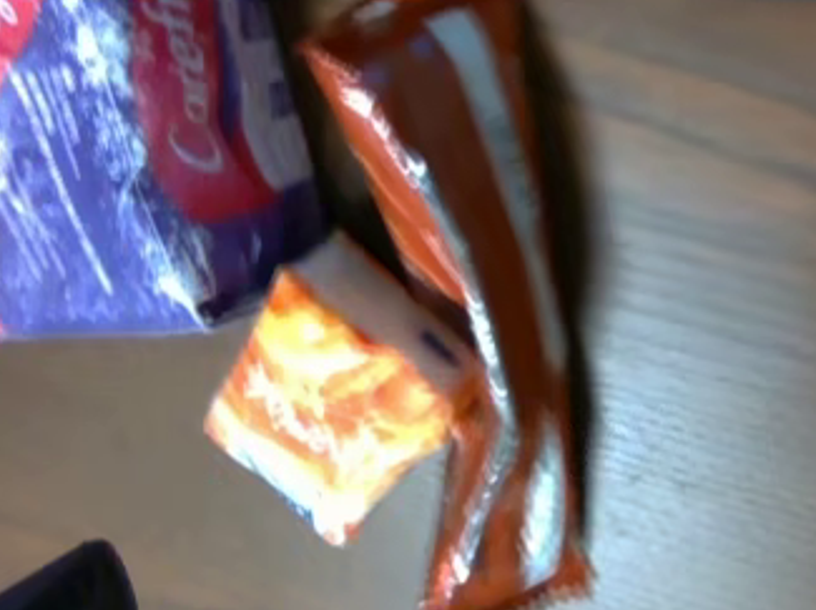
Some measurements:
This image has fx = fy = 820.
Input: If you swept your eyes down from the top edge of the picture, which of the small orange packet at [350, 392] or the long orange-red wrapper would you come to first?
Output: The long orange-red wrapper
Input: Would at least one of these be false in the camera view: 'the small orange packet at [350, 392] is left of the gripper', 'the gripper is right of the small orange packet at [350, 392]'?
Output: No
